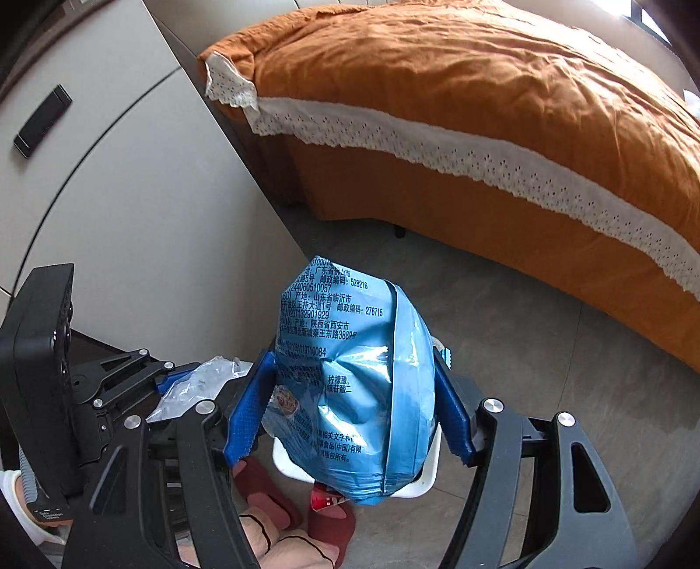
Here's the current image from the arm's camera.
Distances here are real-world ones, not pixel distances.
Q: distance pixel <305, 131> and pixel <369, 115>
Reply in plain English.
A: Measured in 3D, the distance from pixel <305, 131> to pixel <369, 115> is 12.5 centimetres.
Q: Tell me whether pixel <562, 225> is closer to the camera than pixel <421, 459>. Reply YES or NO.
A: NO.
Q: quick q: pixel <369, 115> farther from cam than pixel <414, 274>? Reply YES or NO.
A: NO.
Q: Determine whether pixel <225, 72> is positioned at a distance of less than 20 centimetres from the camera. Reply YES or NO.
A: NO.
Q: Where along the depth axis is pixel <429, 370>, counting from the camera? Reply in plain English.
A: The photo places pixel <429, 370> at a depth of 8.7 centimetres.
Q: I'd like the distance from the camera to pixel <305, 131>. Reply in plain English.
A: The camera sees pixel <305, 131> at a depth of 40.9 centimetres.
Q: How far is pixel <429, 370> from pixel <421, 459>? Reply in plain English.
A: A string stretched from pixel <429, 370> to pixel <421, 459> would measure 3.2 centimetres.
